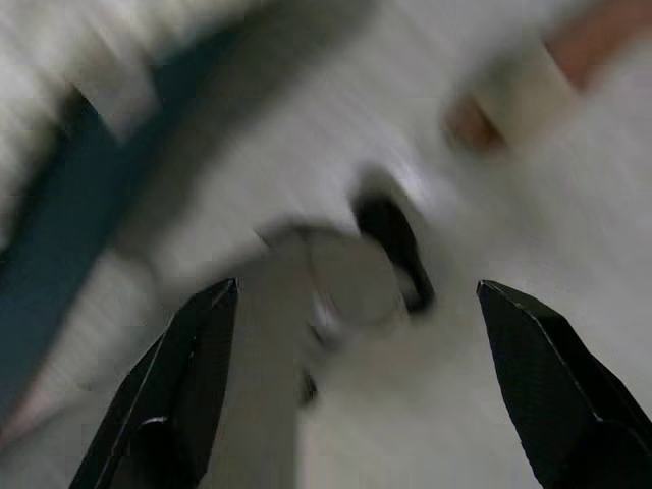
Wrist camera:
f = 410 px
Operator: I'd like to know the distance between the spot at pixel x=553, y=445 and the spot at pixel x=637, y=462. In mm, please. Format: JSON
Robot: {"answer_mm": 18}
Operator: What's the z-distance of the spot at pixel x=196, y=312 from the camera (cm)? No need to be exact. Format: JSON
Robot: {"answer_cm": 9}
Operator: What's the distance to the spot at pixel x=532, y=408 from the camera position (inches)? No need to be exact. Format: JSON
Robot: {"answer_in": 3}
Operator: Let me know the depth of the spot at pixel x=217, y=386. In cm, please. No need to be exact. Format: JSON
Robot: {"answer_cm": 9}
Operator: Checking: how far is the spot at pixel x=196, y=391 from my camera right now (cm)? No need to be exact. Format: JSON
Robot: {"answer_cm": 8}
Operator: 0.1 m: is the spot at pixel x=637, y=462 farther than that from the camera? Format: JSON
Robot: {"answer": false}
